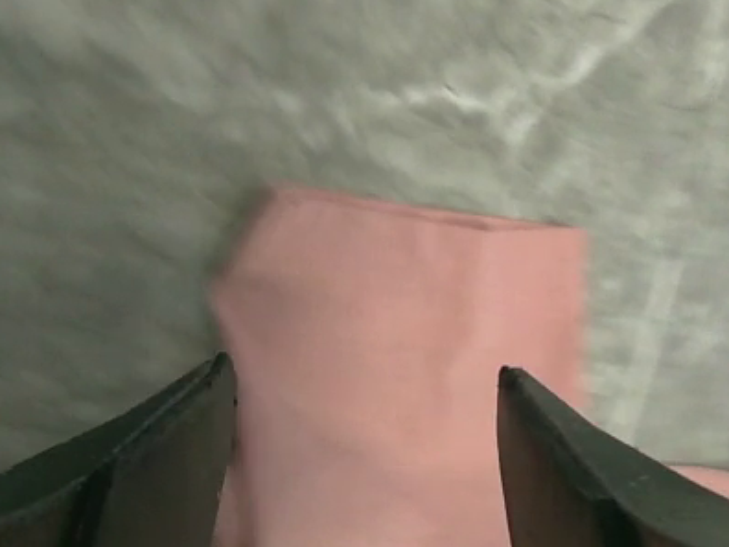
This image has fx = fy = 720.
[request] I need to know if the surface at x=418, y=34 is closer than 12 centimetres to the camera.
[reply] no
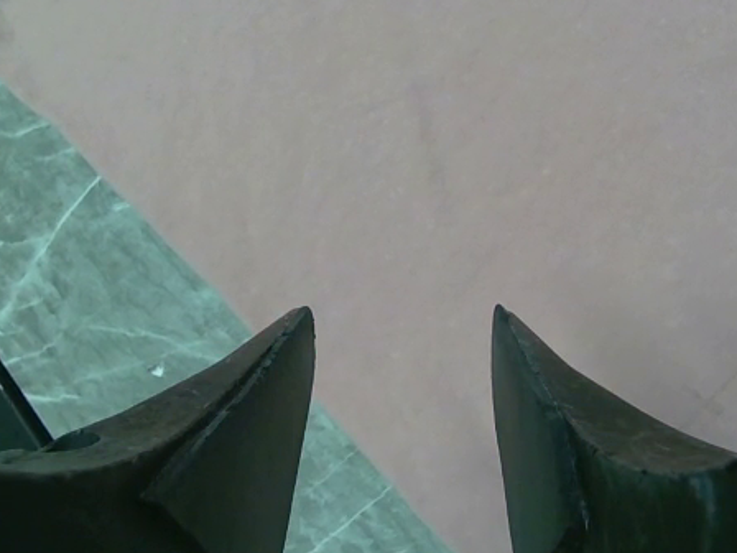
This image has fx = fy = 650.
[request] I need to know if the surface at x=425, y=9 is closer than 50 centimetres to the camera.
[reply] yes
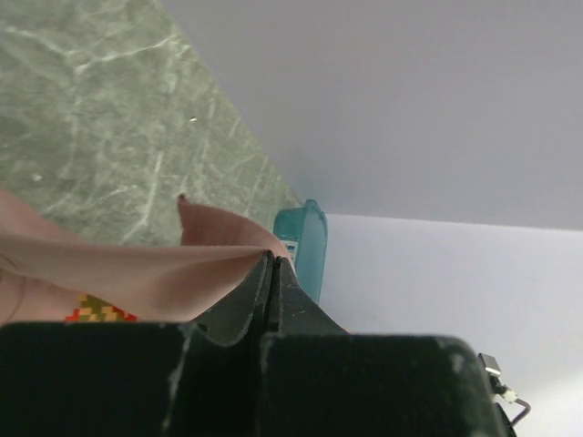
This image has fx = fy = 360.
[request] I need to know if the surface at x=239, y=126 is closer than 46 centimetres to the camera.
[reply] no
